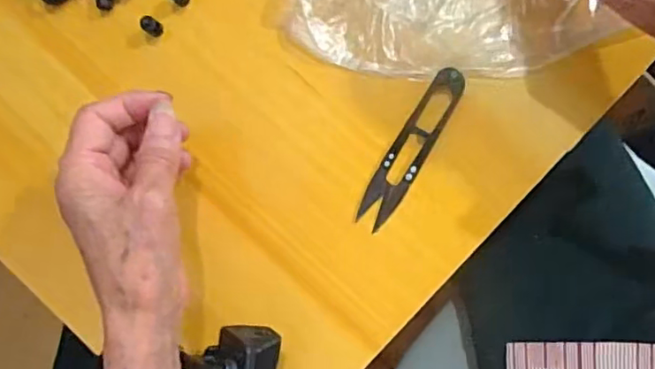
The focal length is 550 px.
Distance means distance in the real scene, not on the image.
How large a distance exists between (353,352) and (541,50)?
0.690 feet

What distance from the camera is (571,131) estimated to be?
31.6cm

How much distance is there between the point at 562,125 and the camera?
1.039 ft

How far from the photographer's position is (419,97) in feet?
1.083

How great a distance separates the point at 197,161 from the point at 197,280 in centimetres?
7.7

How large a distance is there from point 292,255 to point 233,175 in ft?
0.207

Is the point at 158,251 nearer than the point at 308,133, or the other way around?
the point at 158,251

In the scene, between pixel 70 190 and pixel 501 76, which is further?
pixel 501 76

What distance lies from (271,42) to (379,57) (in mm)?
70

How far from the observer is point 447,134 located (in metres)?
0.326

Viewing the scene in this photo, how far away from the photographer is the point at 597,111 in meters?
0.314

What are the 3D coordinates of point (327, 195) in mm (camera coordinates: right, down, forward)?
(0, 8, 343)

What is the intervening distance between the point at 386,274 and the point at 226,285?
0.342 feet

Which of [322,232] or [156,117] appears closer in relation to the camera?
[156,117]

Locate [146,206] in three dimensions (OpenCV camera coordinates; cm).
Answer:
(-8.6, 1.1, 26.8)

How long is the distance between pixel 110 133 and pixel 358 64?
0.146 metres

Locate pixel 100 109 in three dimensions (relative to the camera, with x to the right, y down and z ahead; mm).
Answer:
(-117, -38, 296)

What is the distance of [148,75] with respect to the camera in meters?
0.369

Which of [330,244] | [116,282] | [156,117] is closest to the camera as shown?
[116,282]

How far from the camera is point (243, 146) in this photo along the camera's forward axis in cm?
35.5

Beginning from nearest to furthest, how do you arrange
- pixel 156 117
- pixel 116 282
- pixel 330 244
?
pixel 116 282, pixel 156 117, pixel 330 244

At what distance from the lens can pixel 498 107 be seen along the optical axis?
32.0 centimetres

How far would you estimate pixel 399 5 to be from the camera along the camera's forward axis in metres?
0.331
